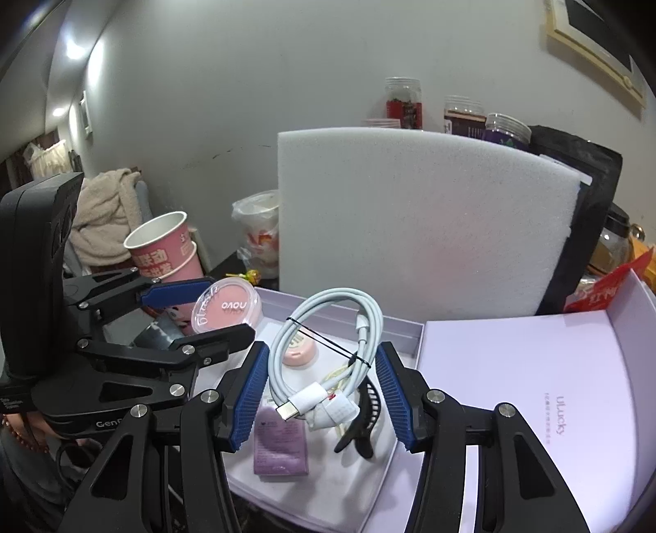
Which is nearer to the camera, would you say: the point at (486,226) or the point at (369,265)? -> The point at (486,226)
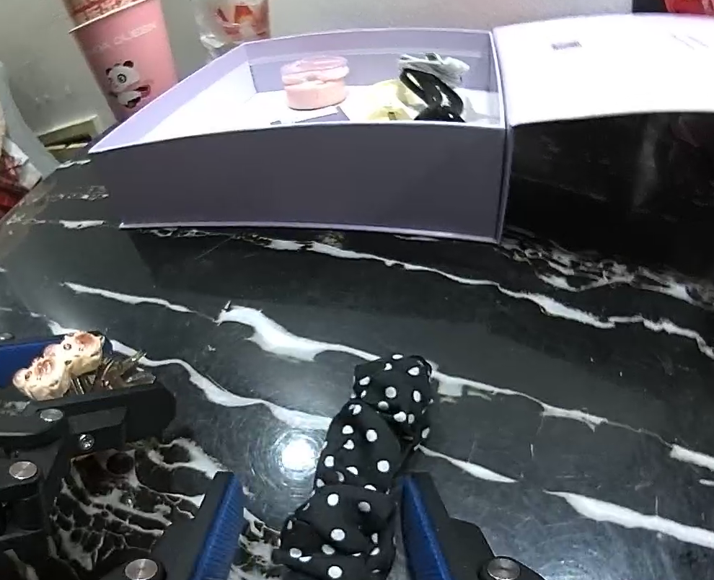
Which is nearer to the camera, would you say: the point at (337,280) or the point at (24,280)? -> The point at (337,280)
